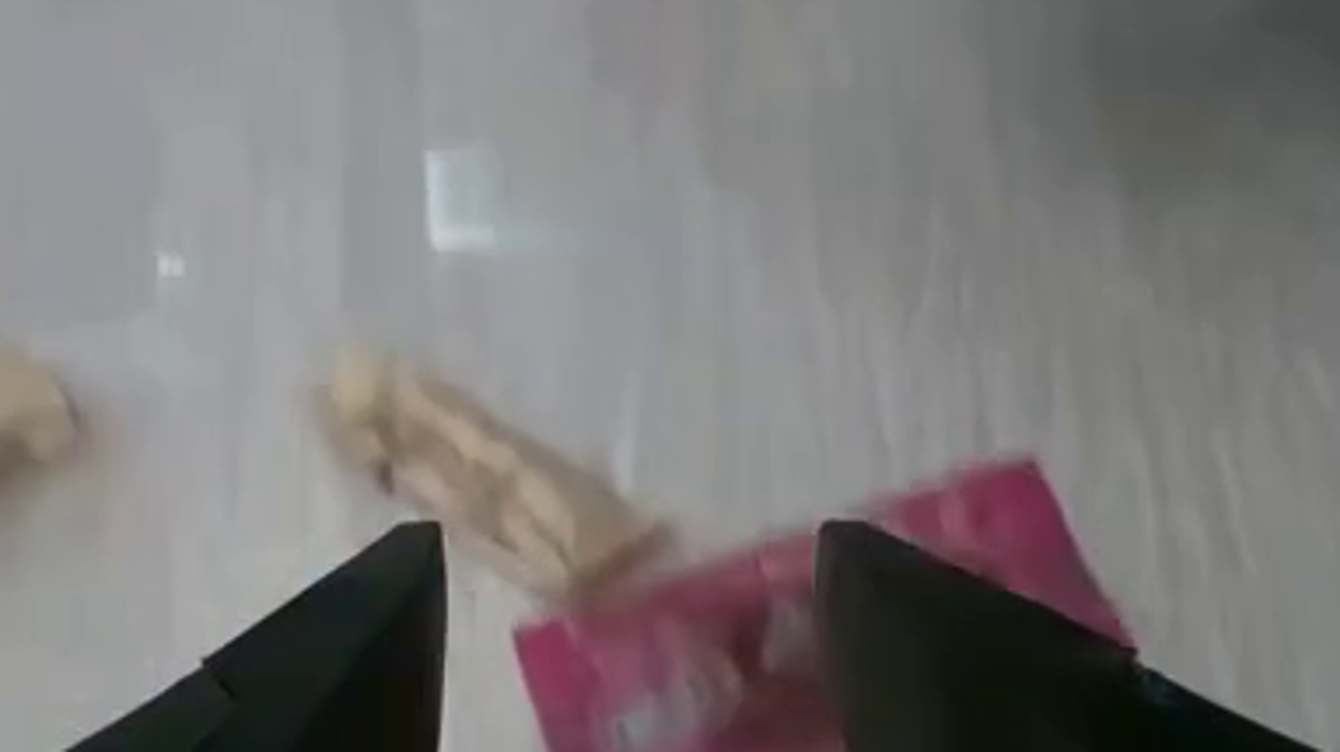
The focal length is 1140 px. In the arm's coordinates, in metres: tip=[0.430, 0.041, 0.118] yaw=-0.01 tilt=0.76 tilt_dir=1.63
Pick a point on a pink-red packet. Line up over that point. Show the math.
Pink-red packet: pixel (690, 732)
Going straight down, the gripper lands at: (639, 735)
Error right in the picture ≈ 0.009 m
Error up in the picture ≈ 0.000 m
Picture right, in the arm's axes = (cos(yaw), sin(yaw)) = (cos(-0.01), sin(-0.01)) = (1.000, -0.010)
Picture up, in the arm's axes = (-sin(yaw), cos(yaw)) = (0.010, 1.000)
Move = error right × picture right + error up × picture up = 0.009 × (1.000, -0.010) + 0.000 × (0.010, 1.000) = (0.009, 0.000) m
Goal = tip + move = (0.430, 0.041) + (0.009, 0.000) = (0.439, 0.041) m
Distance to move = √(0.009² + 0.000²) = 0.009 m
Already lined up (within 0.02 m)? 0.009 < 0.02, so yes
